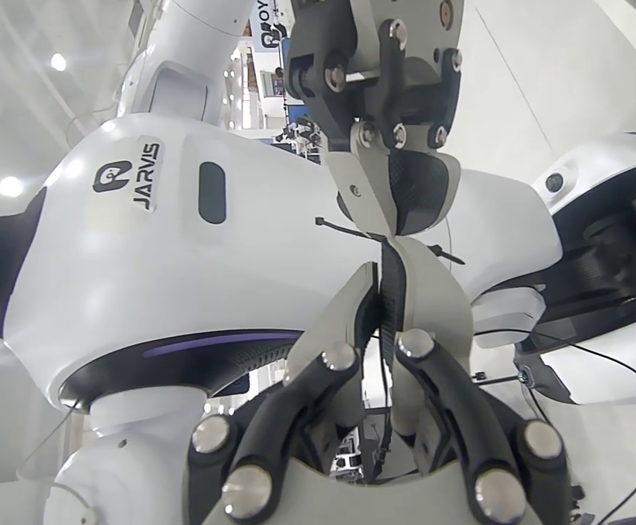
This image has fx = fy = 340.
nearer item, the spot at (578, 453) vs the spot at (544, 356): spot at (544, 356)
Distance (the spot at (578, 453), the spot at (560, 408)) (millimeters): 150
farther item, the spot at (431, 123) vs the spot at (245, 261): spot at (245, 261)
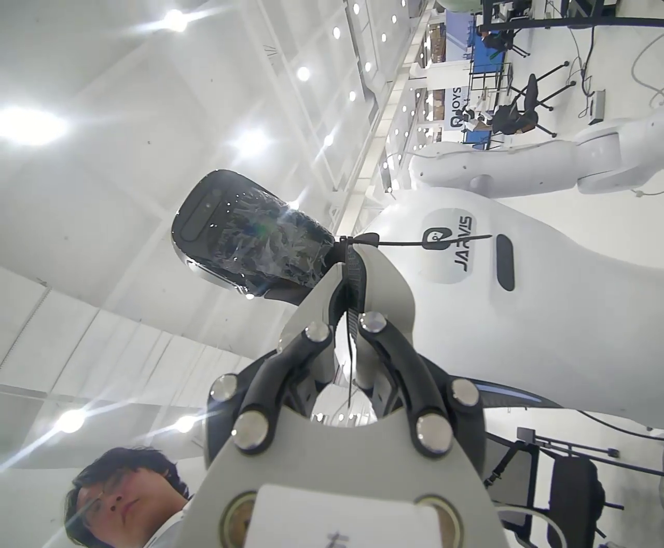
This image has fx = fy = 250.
nearer item, the spot at (428, 110) vs the spot at (271, 310): spot at (271, 310)
Distance (the spot at (265, 154), the spot at (271, 310)) (millimeters): 2770
farther item, the spot at (290, 31) vs the spot at (207, 432): spot at (290, 31)
